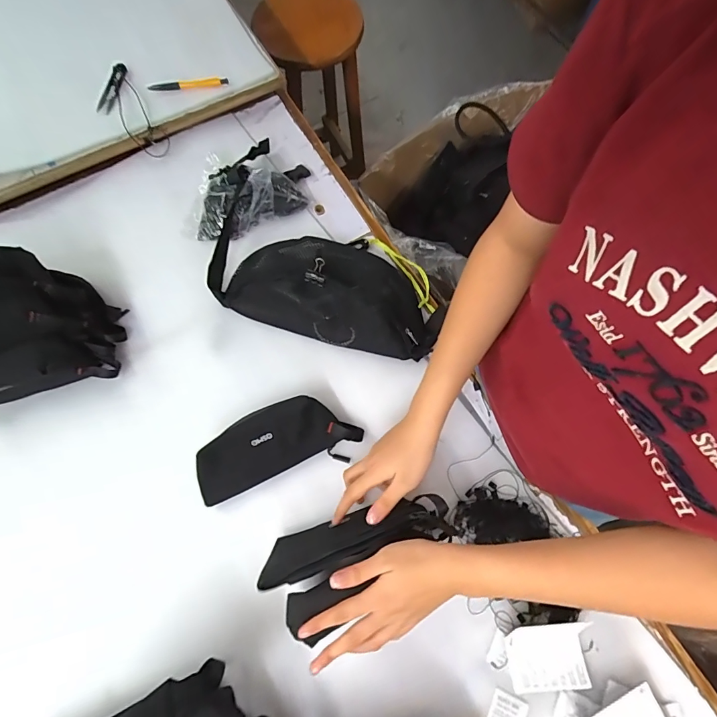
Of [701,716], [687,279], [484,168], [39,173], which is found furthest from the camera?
[484,168]

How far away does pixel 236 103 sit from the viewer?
2.161ft

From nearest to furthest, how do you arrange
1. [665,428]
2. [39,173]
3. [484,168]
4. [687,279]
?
[687,279]
[665,428]
[39,173]
[484,168]

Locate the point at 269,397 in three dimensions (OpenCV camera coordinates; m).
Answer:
(-0.125, 0.054, 0.553)

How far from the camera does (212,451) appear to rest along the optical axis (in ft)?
1.562

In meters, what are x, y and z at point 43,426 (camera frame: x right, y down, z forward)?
(-0.432, 0.093, 0.540)

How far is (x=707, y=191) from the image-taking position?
18.2cm

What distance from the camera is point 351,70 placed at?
3.645 feet

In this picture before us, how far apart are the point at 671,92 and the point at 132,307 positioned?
62.8 cm

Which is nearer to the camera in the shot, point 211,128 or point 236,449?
point 236,449

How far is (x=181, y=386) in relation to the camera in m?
0.548

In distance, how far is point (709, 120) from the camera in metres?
0.175

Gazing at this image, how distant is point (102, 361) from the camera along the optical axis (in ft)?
1.788

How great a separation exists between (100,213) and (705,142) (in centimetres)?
77.5

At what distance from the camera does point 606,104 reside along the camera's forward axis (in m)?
0.223

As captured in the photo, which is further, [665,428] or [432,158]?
[432,158]

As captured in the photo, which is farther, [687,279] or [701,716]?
[701,716]

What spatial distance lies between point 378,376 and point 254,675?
1.290ft

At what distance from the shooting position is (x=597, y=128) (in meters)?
0.234

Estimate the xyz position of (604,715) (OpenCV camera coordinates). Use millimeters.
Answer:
(266, 387, 427)

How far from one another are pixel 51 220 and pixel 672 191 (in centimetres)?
79.9

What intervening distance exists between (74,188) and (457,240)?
0.819 metres

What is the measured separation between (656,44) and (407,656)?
1.955ft
